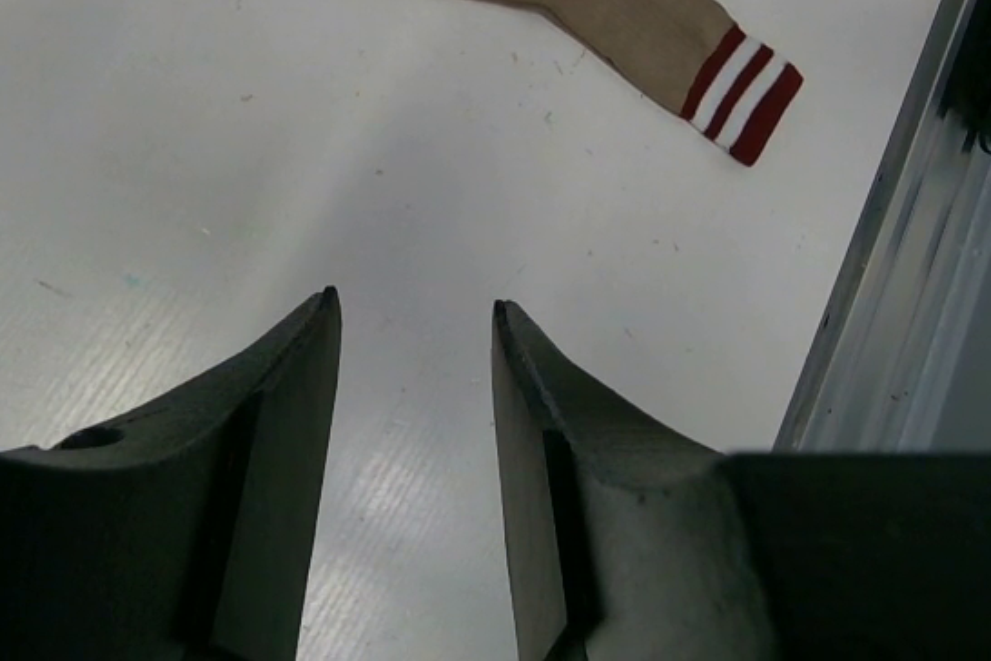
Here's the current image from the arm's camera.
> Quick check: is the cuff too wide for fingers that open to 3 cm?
yes
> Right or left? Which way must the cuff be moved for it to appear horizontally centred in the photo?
left
